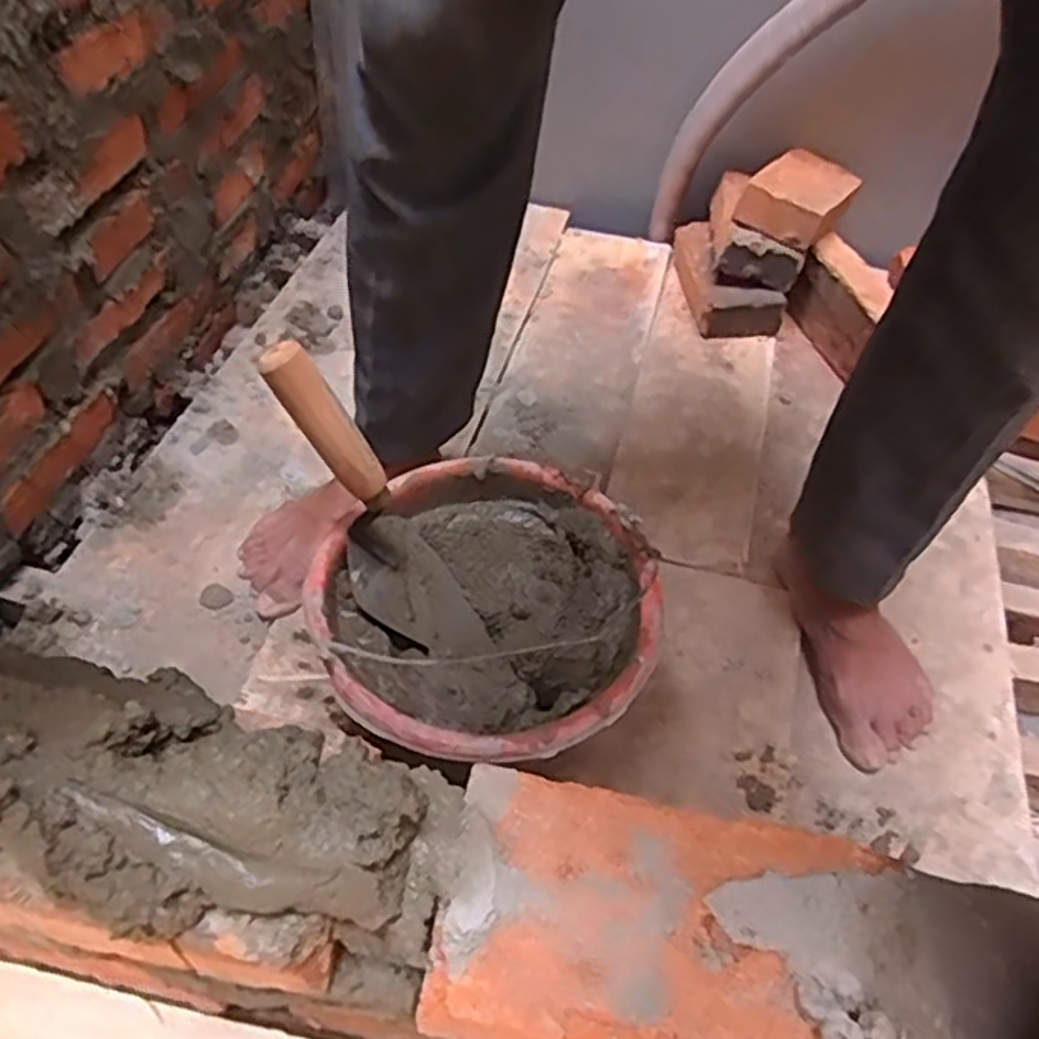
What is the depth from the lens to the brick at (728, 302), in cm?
110.4
